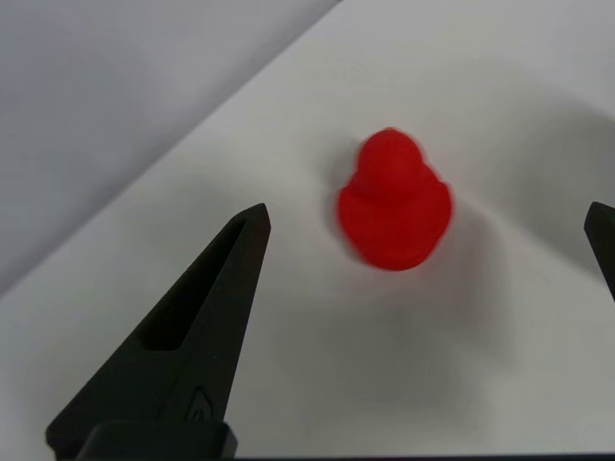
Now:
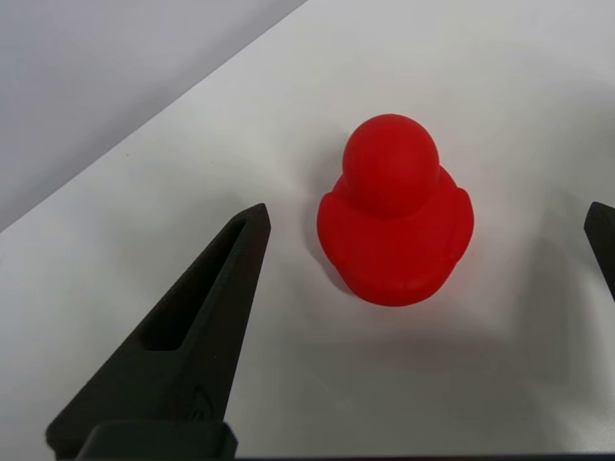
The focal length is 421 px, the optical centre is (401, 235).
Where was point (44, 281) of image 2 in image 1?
[127, 259]
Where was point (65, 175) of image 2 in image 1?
[132, 176]
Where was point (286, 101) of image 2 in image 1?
[304, 110]
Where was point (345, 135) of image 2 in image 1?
[354, 140]
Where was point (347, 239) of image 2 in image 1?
[358, 222]
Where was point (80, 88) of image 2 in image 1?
[145, 108]
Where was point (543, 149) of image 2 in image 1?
[512, 147]
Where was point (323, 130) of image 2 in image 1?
[335, 135]
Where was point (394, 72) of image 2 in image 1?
[392, 84]
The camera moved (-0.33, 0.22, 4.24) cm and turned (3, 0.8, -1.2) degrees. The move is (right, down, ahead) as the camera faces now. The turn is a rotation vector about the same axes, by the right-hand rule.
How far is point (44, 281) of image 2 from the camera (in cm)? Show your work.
Match in image 1: (127, 259)
Lens distortion: small
Without the rotation = (127, 259) rotated by (-3, -0.8, 1.2) degrees = (117, 276)
Disparity in x = 117 - 44 = 73 px
Pixels from centre = 117 - 401 = -284 px
Depth = (focal length * move right - pixels from centre * move ahead) / disparity = (421 * (-0.33) - (-284) * 4.24) / 73 = (-138.93 - (-1204.16)) / 73 = 1065.23 / 73 = 14.6 cm
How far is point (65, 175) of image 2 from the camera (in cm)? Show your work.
Match in image 1: (132, 176)
Lens distortion: small
Without the rotation = (132, 176) rotated by (-3, -0.8, 1.2) degrees = (126, 192)
Disparity in x = 126 - 65 = 61 px
Pixels from centre = 126 - 401 = -275 px
Depth = (focal length * move right - pixels from centre * move ahead) / disparity = (421 * (-0.33) - (-275) * 4.24) / 61 = (-138.93 - (-1166)) / 61 = 1027.07 / 61 = 16.8 cm
